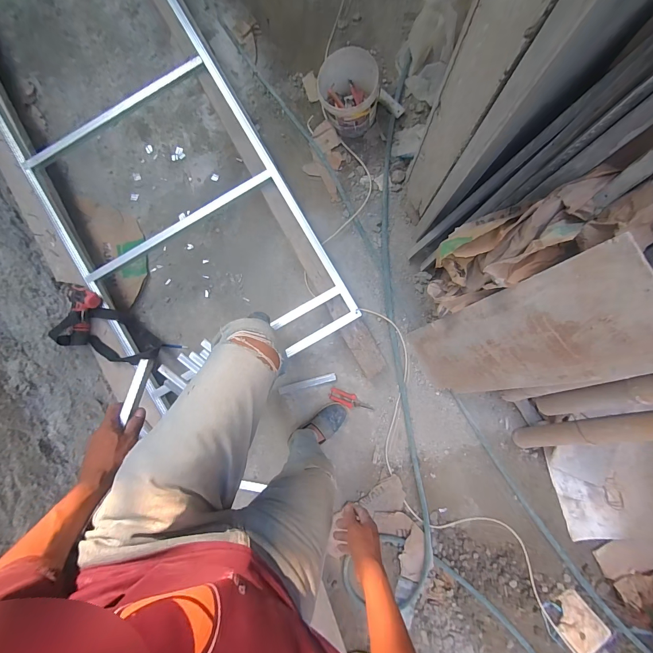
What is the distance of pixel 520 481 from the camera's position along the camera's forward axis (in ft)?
3.726

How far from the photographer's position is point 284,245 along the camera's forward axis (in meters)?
1.297

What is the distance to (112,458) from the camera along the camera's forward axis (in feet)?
1.525

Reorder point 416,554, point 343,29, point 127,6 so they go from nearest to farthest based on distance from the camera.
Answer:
1. point 416,554
2. point 343,29
3. point 127,6

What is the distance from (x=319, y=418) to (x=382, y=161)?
1018 mm

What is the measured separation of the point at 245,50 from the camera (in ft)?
4.850

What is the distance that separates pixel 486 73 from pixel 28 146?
166.0cm

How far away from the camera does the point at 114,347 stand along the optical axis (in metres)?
1.189

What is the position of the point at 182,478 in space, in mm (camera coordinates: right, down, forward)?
(-185, 196, 413)

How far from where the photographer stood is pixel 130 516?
384mm

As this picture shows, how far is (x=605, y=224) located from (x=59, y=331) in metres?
1.511

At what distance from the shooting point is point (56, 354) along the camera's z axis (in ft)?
3.568

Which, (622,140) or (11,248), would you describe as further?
(11,248)

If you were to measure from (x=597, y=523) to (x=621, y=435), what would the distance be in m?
0.538

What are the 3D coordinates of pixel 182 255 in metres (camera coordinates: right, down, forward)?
(-0.610, -0.302, 1.358)

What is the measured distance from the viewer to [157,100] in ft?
4.816

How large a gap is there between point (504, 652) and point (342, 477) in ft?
2.676

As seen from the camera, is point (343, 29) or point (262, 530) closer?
point (262, 530)

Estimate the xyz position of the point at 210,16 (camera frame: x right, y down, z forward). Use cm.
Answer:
(-55.3, -148.5, 153.8)

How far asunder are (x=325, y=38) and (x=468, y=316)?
133.2 centimetres

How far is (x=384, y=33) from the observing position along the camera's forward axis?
1.320 m

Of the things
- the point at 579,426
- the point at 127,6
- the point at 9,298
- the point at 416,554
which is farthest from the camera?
the point at 127,6

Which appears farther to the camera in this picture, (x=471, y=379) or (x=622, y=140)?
(x=471, y=379)
